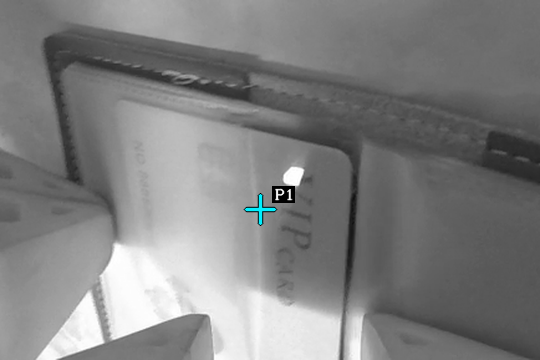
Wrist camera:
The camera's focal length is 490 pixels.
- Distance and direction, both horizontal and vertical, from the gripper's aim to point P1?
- Left 0.005 m; up 0.019 m.
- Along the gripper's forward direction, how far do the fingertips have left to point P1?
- 0.015 m.
